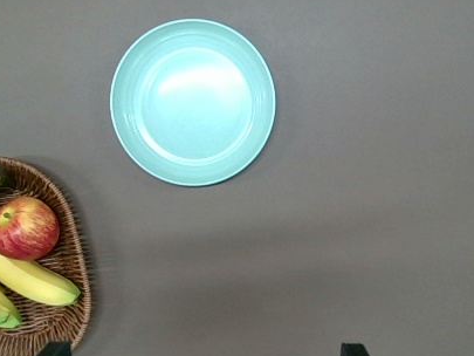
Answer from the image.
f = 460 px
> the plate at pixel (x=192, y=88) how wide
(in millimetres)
197 mm
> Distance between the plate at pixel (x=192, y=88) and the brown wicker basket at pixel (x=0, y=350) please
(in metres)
0.425 m
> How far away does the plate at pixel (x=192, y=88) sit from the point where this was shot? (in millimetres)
560 mm
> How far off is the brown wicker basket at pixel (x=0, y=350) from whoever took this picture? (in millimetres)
592 mm
